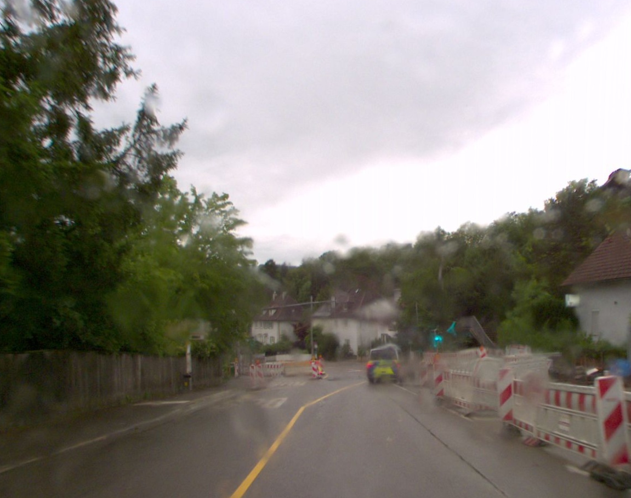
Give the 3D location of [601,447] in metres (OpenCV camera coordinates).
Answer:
(3.75, 2.52, 6.40)

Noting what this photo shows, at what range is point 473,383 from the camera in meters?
12.8

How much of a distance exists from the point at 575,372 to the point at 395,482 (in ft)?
53.9

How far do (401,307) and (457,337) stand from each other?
10229mm

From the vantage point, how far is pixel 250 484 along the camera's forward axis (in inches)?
245

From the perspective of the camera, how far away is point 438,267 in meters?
52.2

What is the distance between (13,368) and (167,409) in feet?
15.6

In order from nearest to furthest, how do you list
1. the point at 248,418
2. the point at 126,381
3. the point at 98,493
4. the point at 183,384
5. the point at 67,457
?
the point at 98,493, the point at 67,457, the point at 248,418, the point at 126,381, the point at 183,384

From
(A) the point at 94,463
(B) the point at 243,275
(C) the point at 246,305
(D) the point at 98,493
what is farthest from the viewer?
(C) the point at 246,305

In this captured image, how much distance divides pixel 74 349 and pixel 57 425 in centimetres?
283

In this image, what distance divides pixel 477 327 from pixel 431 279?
8471 mm

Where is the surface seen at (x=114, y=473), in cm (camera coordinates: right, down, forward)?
(-281, 309, 716)

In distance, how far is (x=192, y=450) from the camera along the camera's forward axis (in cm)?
886

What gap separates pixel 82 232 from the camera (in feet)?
40.4

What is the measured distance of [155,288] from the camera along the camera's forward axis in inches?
668

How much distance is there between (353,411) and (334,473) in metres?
7.87

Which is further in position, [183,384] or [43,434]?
[183,384]

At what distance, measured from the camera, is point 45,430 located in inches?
438

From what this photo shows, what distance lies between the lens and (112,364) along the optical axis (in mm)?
16797

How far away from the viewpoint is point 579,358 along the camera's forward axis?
922 inches

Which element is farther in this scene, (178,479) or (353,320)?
(353,320)

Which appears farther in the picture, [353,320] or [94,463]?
[353,320]

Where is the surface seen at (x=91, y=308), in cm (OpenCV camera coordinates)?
(-546, 148, 1339)
